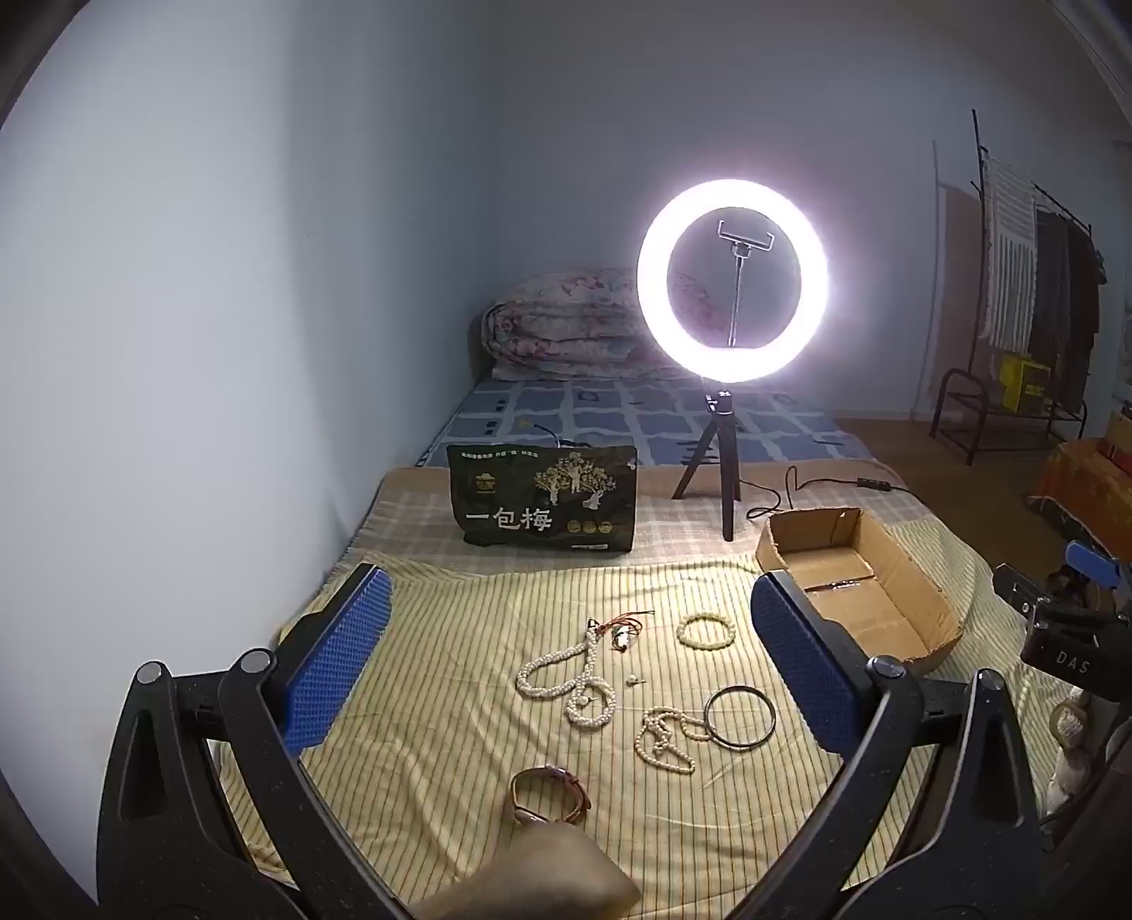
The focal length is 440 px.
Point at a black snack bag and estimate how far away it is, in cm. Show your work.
Location: (513, 493)
Endpoints: (451, 497), (636, 498)
Size in the image = √((636 − 451)² + (498 − 497)²) = 185 px
Physical size ≈ 23.8 cm
Distance from the camera = focal length × physical size / size in the image = 440 × 23.8 / 185 = 56.6 cm
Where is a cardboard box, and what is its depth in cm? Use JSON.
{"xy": [855, 573], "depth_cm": 46.8}
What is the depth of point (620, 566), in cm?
53.9
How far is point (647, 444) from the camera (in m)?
0.91
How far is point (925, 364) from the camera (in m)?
1.74
